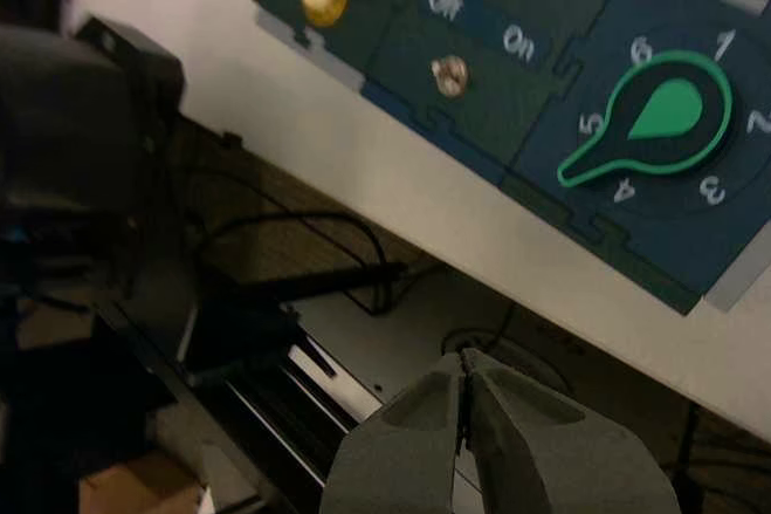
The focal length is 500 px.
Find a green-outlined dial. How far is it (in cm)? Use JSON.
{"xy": [668, 110], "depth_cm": 17.7}
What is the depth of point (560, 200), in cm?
22.2
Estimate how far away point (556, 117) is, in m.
0.22
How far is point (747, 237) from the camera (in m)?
0.19
